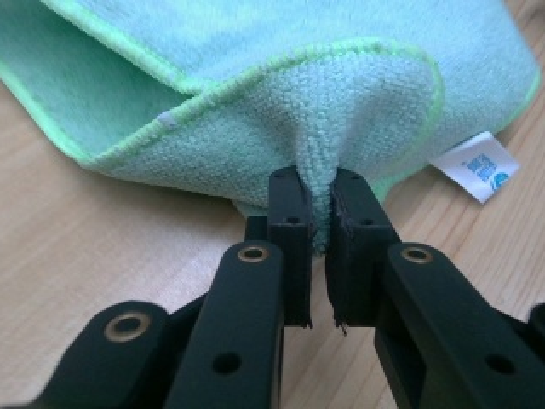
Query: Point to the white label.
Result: 476,167
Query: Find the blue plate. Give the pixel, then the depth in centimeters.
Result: I don't see the blue plate anywhere in the frame.
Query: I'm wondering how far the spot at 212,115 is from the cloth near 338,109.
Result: 3.2 centimeters
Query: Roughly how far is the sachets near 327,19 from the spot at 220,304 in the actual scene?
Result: I can't tell, because I don't see any sachets.
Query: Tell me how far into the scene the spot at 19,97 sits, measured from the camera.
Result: 14.1 centimeters
